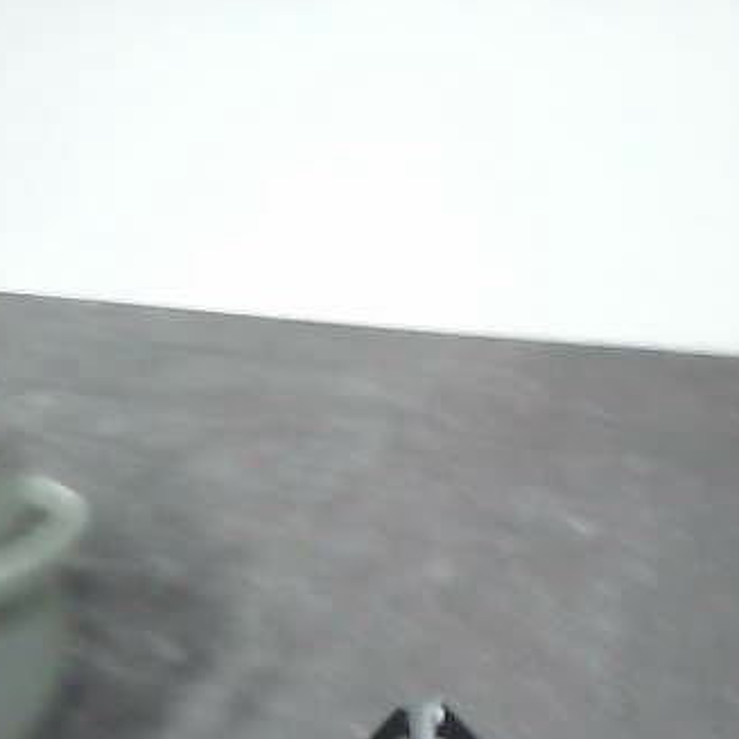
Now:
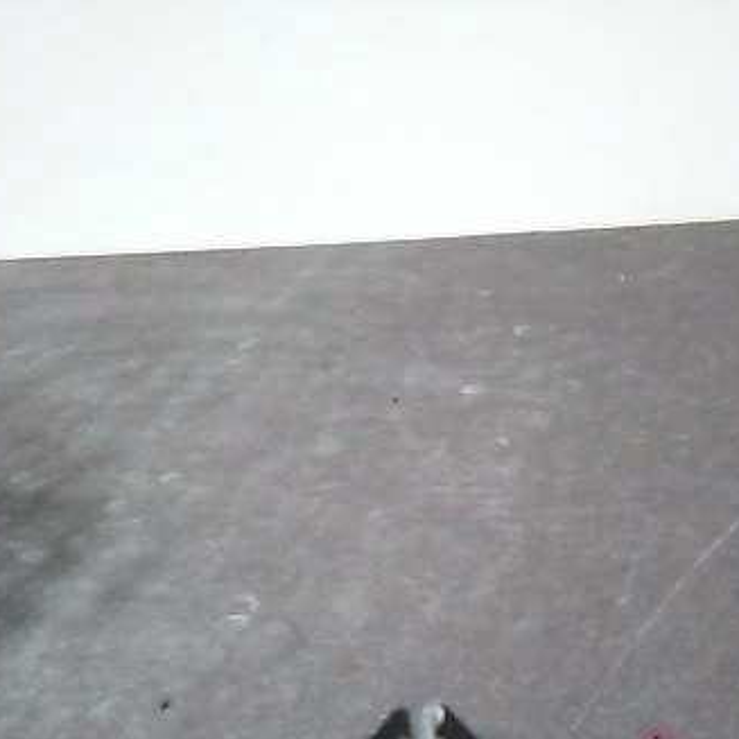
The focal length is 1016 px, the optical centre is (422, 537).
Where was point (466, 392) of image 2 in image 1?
[577, 529]
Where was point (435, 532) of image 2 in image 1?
[536, 686]
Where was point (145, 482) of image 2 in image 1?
[275, 586]
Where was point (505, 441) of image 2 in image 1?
[609, 593]
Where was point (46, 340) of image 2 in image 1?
[190, 408]
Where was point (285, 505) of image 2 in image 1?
[400, 632]
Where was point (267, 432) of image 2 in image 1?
[388, 547]
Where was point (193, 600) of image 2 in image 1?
[311, 724]
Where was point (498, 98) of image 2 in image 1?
[640, 222]
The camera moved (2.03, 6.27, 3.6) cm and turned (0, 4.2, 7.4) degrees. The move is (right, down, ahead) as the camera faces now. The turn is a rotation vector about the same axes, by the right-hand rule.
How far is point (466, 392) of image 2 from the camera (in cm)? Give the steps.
Same point in image 1: (577, 529)
Lens distortion: small
Corrected for the turn = (577, 529) rotated by (0, -4.2, -7.4) degrees = (499, 514)
Shift in y = 514 − 392 = 122 px
Pixels from centre = 514 − 537 = -23 px
Depth = (focal length × move down − pixels from centre × move ahead) / shift = (1016 × 6.27 − (-23) × 3.6) / 122 = (6370.32 − (-82.8)) / 122 = 6453.12 / 122 = 52.9 cm
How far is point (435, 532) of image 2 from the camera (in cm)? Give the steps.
Same point in image 1: (536, 686)
Lens distortion: small
Corrected for the turn = (536, 686) rotated by (0, -4.2, -7.4) degrees = (479, 674)
Shift in y = 674 − 532 = 142 px
Pixels from centre = 674 − 537 = 137 px
Depth = (focal length × move down − pixels from centre × move ahead) / shift = (1016 × 6.27 − 137 × 3.6) / 142 = (6370.32 − 493.2) / 142 = 5877.12 / 142 = 41.4 cm
